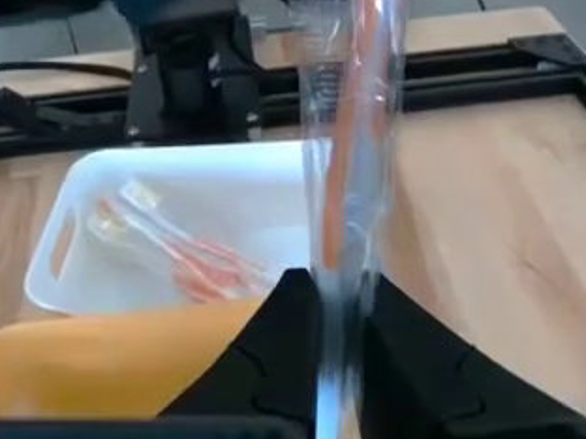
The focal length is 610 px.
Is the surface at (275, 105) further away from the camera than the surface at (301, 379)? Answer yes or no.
yes

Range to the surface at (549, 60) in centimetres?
about 59.4 cm

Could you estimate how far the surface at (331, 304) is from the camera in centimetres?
about 9.4 cm

